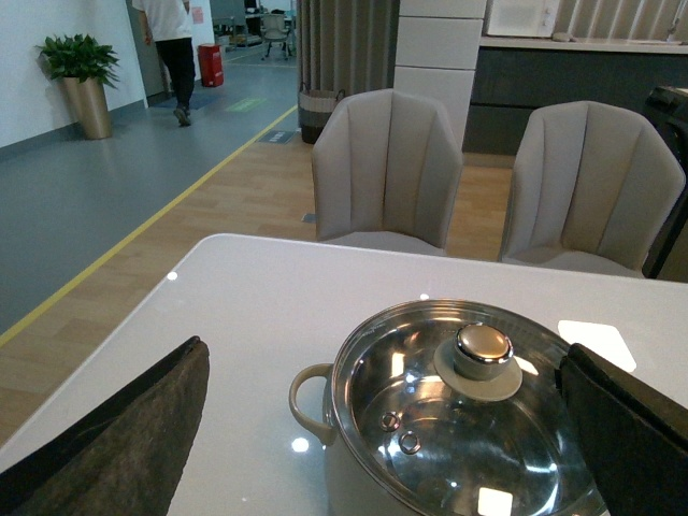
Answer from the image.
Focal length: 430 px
Query: The lid knob at (484, 352): how wide? Roughly is fine.
Result: About 4 centimeters
Query: What's the range from the camera to the lid knob at (484, 352)? Roughly is fine.
Result: About 32 centimeters
